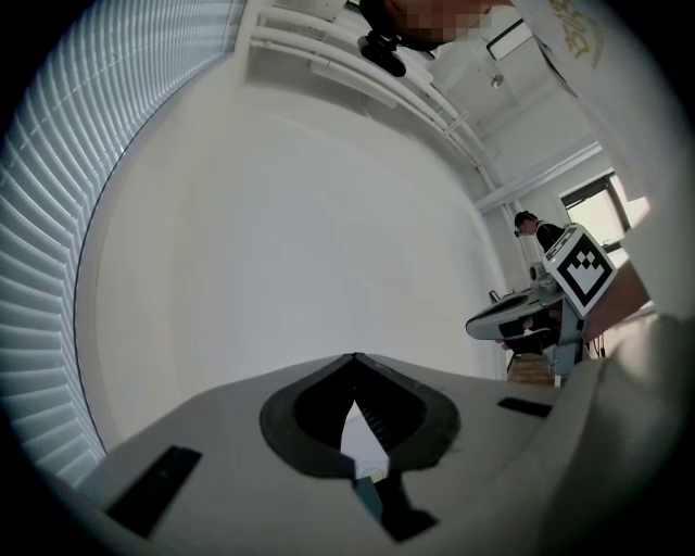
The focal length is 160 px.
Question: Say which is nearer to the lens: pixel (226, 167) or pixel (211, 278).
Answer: Pixel (211, 278)

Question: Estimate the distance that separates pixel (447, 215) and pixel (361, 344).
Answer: Approx. 120.5 cm

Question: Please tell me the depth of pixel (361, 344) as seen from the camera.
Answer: Approx. 52.8 cm

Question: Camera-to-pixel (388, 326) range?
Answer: Approx. 60.1 cm

